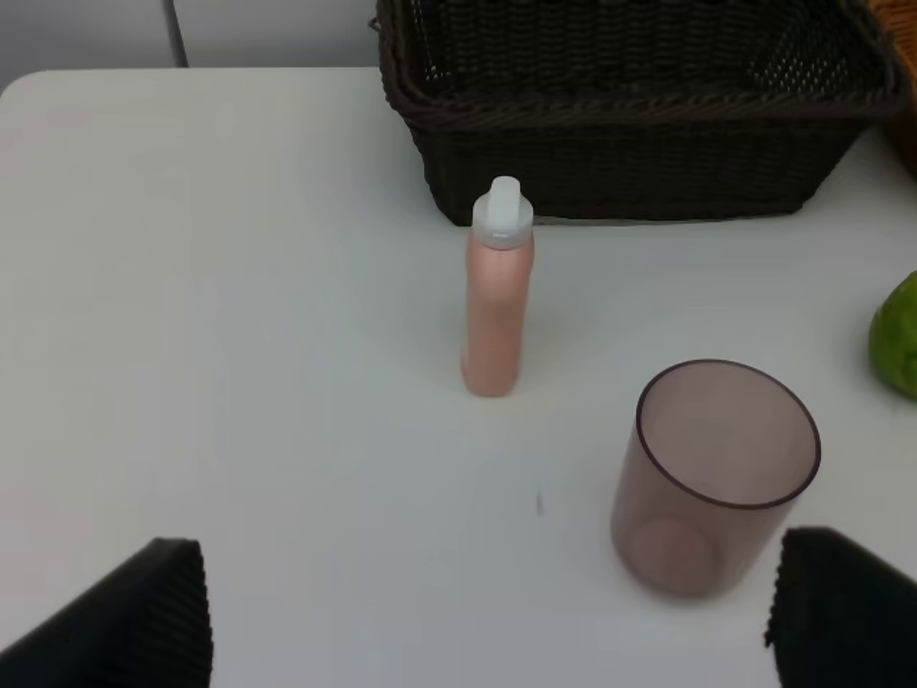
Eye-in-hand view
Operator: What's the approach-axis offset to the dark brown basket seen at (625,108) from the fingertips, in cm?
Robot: 38.1 centimetres
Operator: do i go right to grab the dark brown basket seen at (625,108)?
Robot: yes
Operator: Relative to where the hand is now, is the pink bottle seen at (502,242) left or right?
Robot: right
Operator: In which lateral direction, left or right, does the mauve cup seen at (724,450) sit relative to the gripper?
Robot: right
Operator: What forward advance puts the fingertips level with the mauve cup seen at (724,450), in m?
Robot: 0.240 metres
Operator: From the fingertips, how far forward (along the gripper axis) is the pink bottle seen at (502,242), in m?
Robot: 0.282 metres
